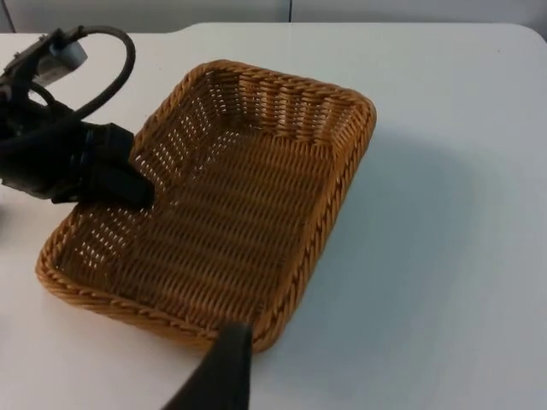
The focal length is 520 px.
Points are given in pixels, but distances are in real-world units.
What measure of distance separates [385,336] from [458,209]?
16.7cm

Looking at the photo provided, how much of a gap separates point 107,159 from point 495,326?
0.338 meters

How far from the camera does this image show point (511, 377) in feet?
1.323

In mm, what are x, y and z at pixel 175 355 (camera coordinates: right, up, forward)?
(-75, -106, 407)

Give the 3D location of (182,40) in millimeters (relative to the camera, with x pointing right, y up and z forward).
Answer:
(-119, 238, 693)

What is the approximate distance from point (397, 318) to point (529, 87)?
0.389 meters

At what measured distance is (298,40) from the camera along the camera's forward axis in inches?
27.62

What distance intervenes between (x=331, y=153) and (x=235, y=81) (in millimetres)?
123

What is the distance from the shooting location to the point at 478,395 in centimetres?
39.3

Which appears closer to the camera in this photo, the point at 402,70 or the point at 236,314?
the point at 236,314

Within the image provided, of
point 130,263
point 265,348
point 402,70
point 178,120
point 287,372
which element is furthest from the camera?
point 402,70

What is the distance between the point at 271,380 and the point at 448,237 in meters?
0.219

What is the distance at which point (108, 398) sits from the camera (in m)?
0.384

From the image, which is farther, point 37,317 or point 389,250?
point 389,250

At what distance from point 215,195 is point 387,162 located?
18.8 cm

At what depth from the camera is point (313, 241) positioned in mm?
398

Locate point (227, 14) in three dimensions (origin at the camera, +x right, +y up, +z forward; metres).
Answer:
(-0.065, 0.301, 0.769)

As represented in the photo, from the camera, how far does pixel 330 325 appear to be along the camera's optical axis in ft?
1.403

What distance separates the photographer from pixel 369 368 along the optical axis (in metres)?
0.405

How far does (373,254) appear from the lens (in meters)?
0.475

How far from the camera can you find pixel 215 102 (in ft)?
1.812

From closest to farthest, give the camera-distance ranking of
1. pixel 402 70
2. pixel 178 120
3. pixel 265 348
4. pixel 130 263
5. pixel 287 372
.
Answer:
1. pixel 265 348
2. pixel 287 372
3. pixel 130 263
4. pixel 178 120
5. pixel 402 70

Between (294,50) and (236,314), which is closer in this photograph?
(236,314)
